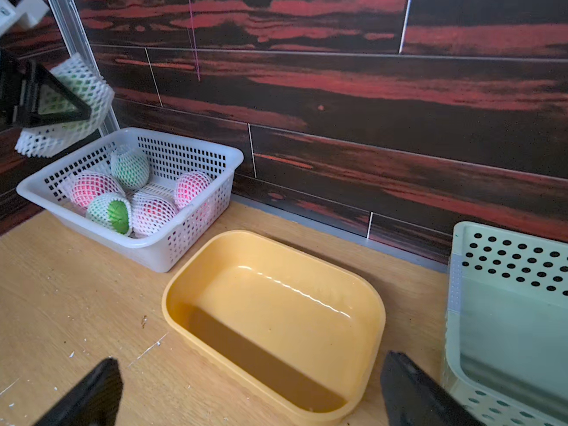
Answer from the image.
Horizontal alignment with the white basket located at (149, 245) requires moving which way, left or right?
Left.
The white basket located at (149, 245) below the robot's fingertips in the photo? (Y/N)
N.
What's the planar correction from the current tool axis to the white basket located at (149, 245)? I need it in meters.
Left 0.128 meters, down 0.124 meters.
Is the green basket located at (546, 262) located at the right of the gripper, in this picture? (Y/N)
Y.
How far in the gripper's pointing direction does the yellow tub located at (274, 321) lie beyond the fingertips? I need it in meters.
0.215 meters.
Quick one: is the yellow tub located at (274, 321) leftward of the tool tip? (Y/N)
N.
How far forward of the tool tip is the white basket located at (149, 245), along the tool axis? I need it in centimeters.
25.2 centimeters.
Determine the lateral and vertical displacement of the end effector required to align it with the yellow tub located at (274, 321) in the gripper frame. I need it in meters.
Right 0.035 meters, down 0.210 meters.
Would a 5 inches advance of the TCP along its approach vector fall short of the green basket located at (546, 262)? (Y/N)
Y.
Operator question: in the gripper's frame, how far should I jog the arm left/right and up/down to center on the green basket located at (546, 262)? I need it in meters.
Right 0.355 meters, down 0.124 meters.
